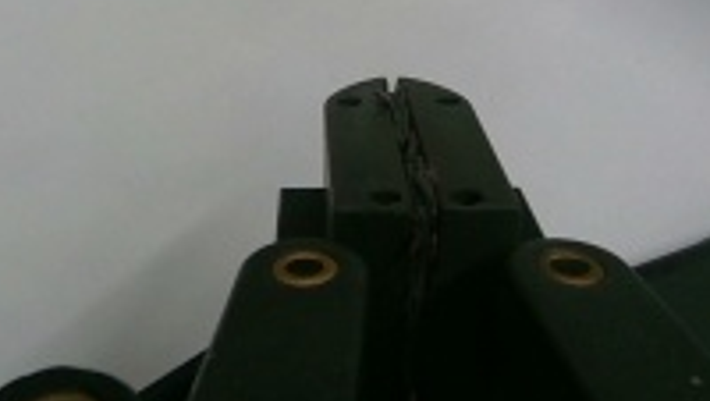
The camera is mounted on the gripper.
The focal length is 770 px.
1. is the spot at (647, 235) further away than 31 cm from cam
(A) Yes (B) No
B
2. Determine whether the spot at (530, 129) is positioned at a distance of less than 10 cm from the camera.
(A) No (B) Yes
A
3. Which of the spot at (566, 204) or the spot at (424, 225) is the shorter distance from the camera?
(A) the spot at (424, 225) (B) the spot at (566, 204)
A
